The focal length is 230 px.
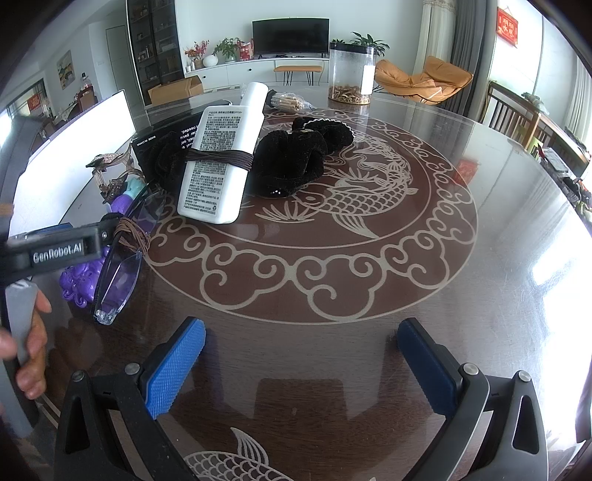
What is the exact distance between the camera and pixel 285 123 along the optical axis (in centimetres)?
27.4

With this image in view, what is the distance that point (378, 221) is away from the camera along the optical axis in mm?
162

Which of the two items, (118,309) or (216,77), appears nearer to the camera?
(118,309)

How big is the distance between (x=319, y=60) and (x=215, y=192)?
2.758 metres

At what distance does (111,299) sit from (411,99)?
203.0 cm

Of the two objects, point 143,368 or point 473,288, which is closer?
point 143,368

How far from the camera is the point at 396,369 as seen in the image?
101 mm

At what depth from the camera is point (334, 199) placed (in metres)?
0.176

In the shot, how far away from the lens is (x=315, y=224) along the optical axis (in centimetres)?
16.0

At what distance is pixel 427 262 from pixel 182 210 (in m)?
0.176

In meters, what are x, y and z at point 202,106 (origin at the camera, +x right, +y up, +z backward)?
(-0.098, 0.150, -0.180)

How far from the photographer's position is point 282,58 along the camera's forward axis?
6.181 feet

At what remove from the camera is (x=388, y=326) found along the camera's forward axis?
4.55 inches

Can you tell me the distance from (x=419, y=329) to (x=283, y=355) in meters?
0.068

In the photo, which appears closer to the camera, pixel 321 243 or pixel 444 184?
pixel 321 243

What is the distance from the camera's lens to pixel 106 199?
0.152 meters

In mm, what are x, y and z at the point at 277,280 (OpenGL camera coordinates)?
(-13, -15, -133)

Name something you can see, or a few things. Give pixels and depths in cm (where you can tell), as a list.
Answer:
- fish-patterned glass table (370,259)
- purple toy (81,281)
- clear jar (350,74)
- white bottle (212,190): 14.2 cm
